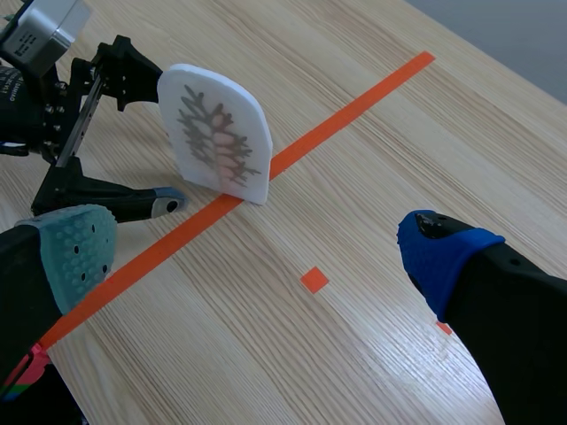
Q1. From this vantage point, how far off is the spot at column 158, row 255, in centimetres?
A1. approx. 32.1 centimetres

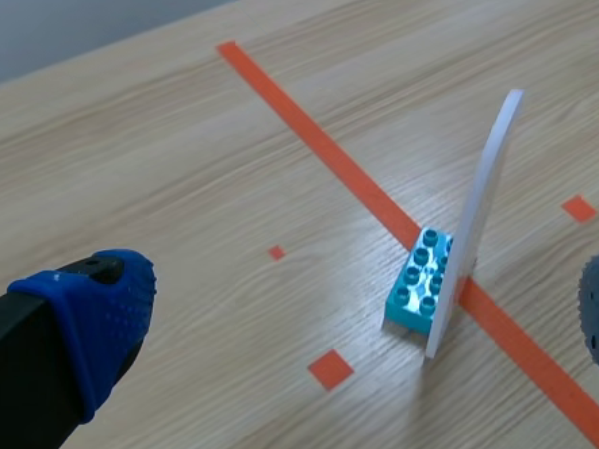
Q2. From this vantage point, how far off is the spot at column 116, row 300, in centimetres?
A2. approx. 10.3 centimetres

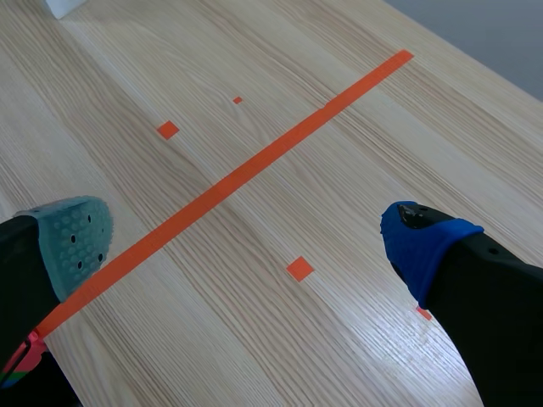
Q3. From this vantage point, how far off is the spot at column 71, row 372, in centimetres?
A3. approx. 27.1 centimetres

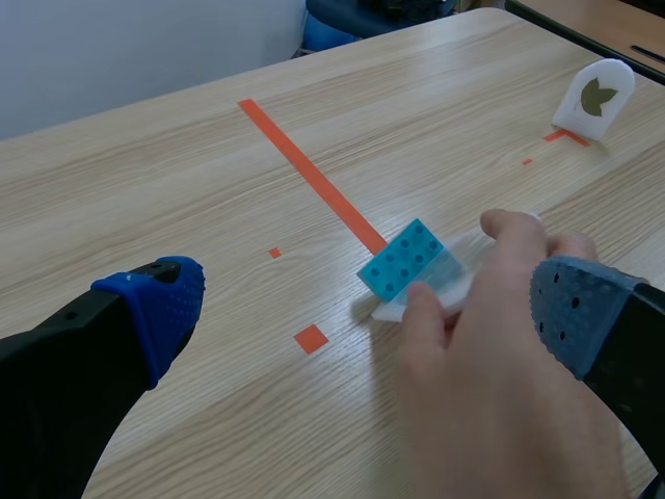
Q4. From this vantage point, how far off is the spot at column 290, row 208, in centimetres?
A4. approx. 40.2 centimetres

